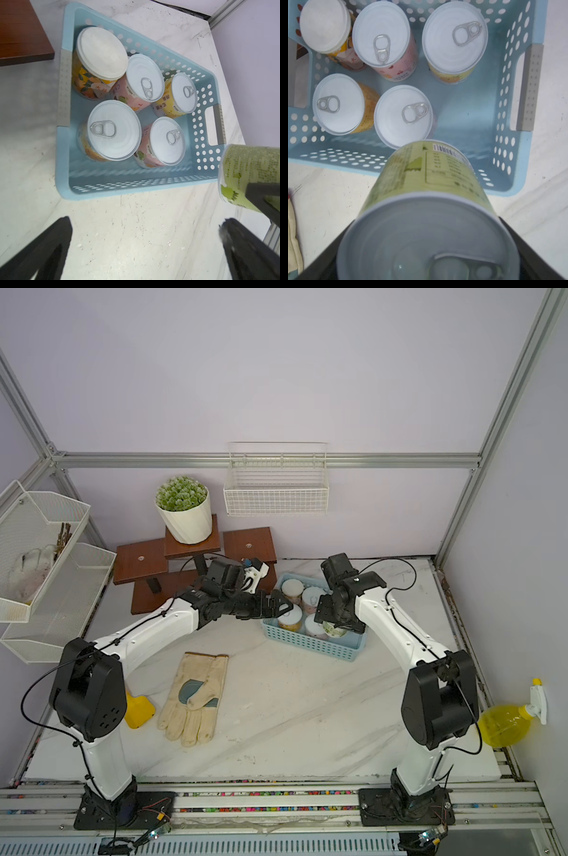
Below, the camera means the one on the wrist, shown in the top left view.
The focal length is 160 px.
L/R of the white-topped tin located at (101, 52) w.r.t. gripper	left
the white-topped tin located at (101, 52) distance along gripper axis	0.16 m
